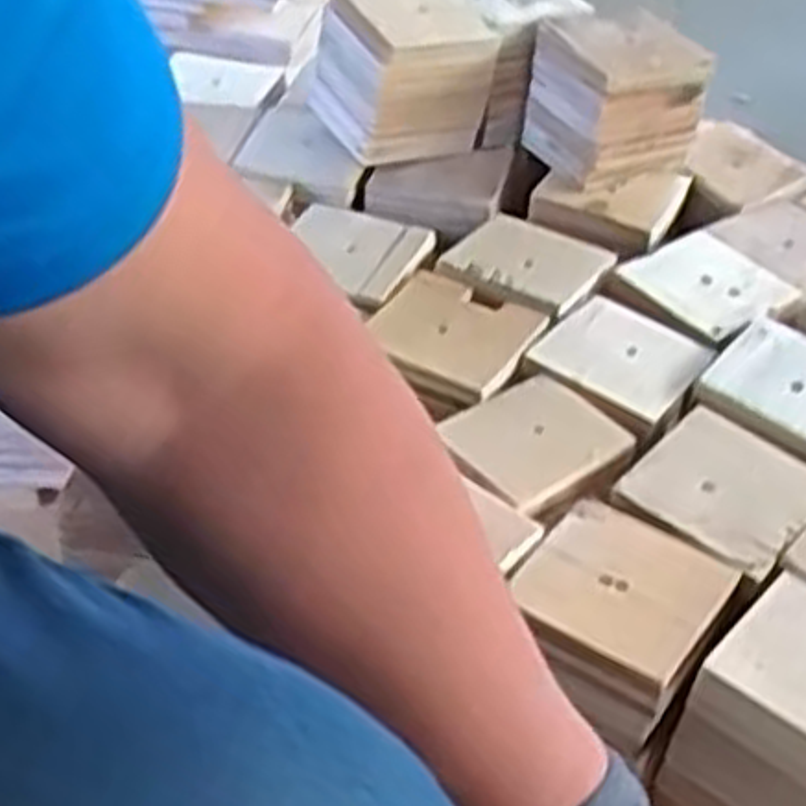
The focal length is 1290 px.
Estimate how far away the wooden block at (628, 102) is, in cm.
91.1
